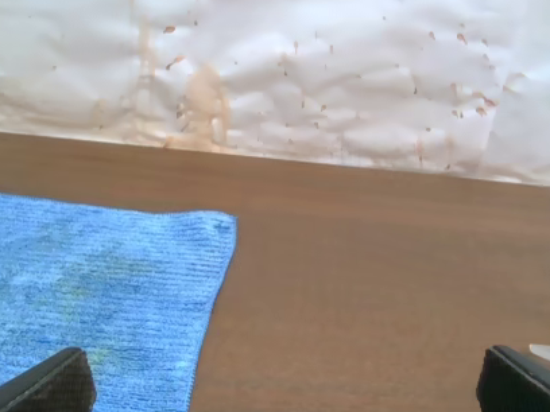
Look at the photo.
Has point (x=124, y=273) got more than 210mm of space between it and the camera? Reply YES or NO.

YES

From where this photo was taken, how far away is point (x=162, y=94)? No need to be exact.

It's 597mm away.

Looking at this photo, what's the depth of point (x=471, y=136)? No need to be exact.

Looks like 603mm.

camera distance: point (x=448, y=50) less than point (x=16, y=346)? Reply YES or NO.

NO

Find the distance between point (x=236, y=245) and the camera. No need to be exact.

I'd say 429mm.

